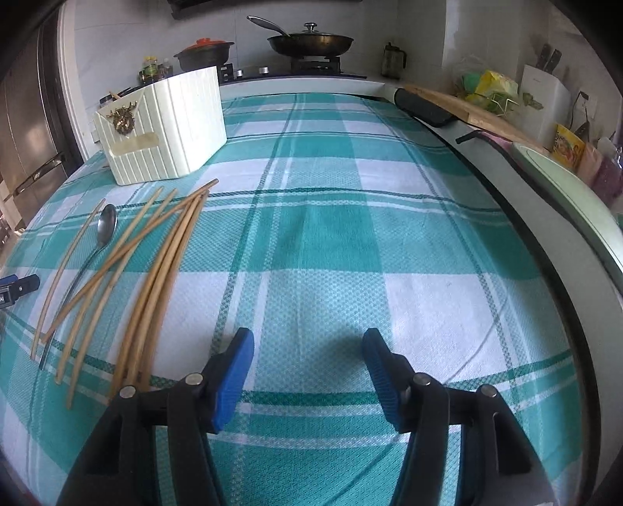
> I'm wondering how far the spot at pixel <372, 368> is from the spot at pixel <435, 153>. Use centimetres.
33.0
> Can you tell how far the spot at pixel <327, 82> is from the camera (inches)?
20.5
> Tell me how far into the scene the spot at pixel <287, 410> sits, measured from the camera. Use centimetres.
10.0
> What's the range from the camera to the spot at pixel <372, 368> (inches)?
3.8
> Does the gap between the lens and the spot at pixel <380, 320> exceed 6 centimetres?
yes
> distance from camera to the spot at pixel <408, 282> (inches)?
5.7
